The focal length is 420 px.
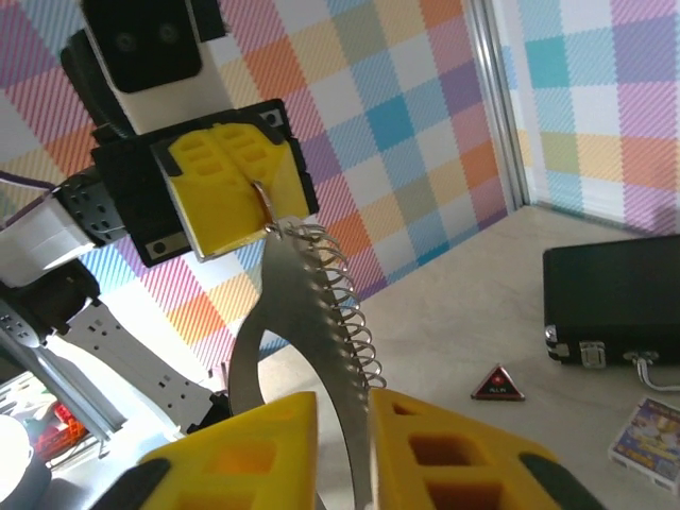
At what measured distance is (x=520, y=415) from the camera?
0.526 metres

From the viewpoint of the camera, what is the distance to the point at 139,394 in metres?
0.497

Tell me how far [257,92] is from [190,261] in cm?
33.2

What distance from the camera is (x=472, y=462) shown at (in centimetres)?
6.6

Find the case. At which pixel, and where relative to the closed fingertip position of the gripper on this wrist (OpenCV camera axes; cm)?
(611, 292), offset (36.5, 1.3, 45.6)

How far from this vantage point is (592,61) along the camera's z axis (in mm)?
676

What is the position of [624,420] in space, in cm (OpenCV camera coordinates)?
(33.0, 18.7, 47.1)

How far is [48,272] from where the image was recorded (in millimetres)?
457

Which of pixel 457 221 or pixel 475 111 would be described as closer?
pixel 475 111

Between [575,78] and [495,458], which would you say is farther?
[575,78]

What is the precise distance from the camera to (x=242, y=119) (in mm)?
193

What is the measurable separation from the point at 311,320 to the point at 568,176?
0.863 metres

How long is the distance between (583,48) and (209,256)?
0.762 m

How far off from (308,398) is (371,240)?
833mm

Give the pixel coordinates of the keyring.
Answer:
(309,308)

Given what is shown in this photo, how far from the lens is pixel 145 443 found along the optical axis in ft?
2.499

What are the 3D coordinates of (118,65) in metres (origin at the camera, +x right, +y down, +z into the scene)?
(-0.093, -0.082, 0.178)

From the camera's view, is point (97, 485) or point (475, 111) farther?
point (475, 111)

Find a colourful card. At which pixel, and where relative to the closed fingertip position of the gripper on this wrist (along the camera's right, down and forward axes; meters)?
[650, 425], offset (0.334, 0.145, 0.348)

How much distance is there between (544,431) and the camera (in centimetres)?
49.6
